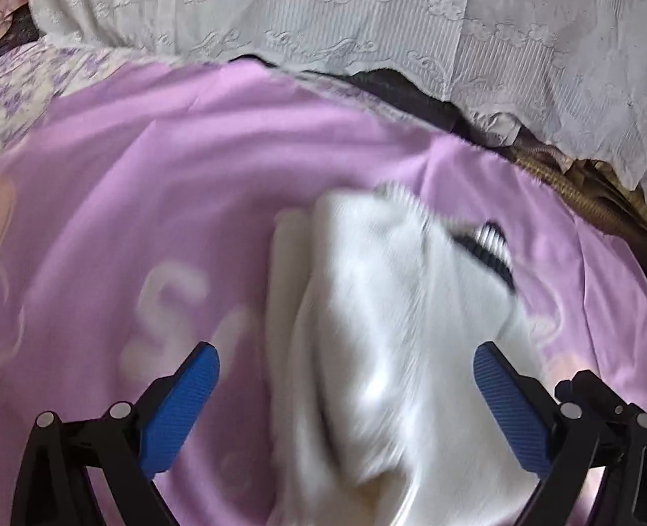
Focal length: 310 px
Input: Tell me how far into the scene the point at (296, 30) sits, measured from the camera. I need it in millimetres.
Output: Around 392 millimetres
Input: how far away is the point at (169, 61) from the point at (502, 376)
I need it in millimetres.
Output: Around 502 millimetres
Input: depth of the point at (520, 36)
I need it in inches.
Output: Around 12.5 inches
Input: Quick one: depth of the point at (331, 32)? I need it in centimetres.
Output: Around 39.1 centimetres
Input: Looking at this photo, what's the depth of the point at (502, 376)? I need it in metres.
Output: Around 0.082 metres
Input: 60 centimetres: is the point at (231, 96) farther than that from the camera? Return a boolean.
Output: False
